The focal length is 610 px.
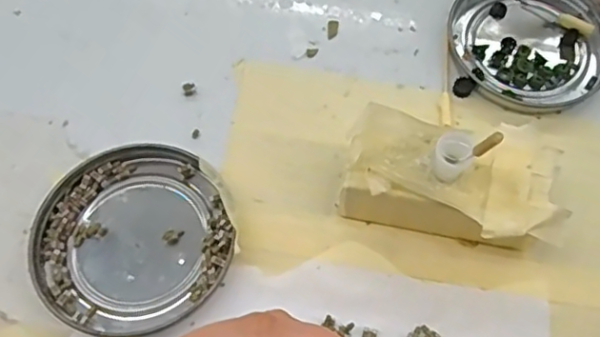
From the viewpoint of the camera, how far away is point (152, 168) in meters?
0.274

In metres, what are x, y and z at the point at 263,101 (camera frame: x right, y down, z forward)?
(-0.017, -0.031, 0.288)

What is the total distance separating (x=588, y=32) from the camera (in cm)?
29.2

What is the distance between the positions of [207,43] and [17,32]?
0.093 meters

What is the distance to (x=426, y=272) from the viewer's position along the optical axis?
0.247 metres

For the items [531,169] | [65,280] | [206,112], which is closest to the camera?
[531,169]

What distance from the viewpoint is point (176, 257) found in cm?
25.6

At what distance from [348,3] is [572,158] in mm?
135

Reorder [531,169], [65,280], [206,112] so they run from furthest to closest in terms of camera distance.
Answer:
[206,112], [65,280], [531,169]

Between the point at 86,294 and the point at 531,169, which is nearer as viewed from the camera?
the point at 531,169

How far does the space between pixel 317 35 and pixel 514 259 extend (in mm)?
143

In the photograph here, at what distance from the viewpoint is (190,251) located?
25.6cm

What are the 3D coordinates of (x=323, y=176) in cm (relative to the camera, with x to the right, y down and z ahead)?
(1.0, 0.4, 26.9)

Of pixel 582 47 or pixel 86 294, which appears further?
pixel 582 47

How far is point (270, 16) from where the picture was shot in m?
0.309

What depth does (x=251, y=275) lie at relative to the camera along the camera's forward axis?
0.248 metres

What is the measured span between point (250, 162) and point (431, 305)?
0.099 metres

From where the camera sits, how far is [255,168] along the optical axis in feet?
0.892

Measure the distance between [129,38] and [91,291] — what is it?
127 mm

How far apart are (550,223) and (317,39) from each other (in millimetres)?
144

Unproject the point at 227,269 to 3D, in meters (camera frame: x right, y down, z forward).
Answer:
(-0.029, 0.041, 0.249)

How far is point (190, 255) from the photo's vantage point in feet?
0.840

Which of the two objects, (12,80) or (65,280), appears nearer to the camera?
(65,280)
